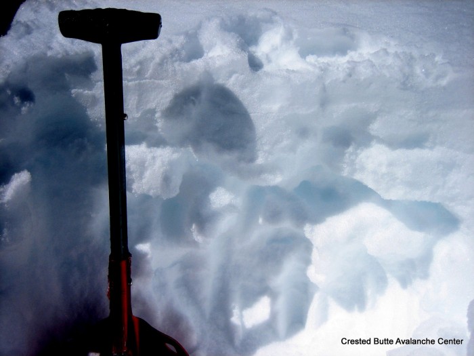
What's the distance from my viewpoint to the shovel blade? Report lengths in cm. Return JSON.
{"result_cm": 53.0}
What's the distance from my viewpoint to the t-grip handle? Report lengths in cm. Return JSON.
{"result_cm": 44.5}
What's the distance from my viewpoint to the black shovel shaft at pixel (x=113, y=90)? Report lengths in cm. Return JSON.
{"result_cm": 47.0}
What's the distance from my viewpoint to point (x=449, y=86)? Report lengths in cm. Return JSON.
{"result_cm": 63.1}
What's the distance from my viewpoint to point (x=410, y=211)? Report lengths in cm. Return JSON.
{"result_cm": 67.7}
